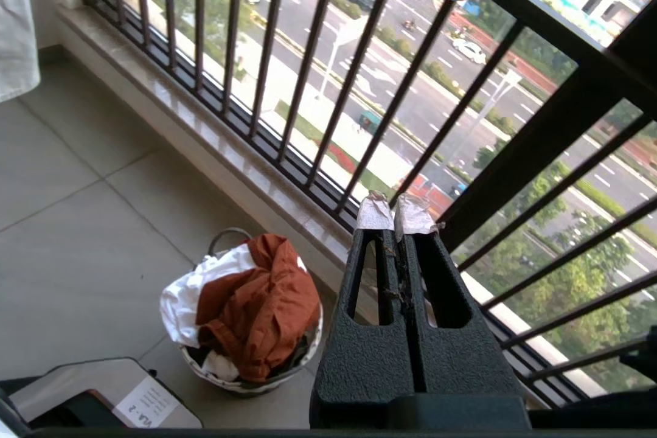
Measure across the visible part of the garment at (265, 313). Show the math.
True size: about 20.8 cm
Edges: (227, 275), (296, 345)
Size in the image = sqrt((296 - 227)^2 + (345 - 275)^2) = 98 px
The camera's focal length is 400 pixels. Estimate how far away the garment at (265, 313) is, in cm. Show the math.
Depth = focal length * true size / size in the image = 400 * 20.8 / 98 = 84.9 cm
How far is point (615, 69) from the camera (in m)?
0.54
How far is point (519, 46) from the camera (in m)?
0.63
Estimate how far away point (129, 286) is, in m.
1.12
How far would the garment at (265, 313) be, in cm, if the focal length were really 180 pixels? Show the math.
Depth = focal length * true size / size in the image = 180 * 20.8 / 98 = 38.2 cm
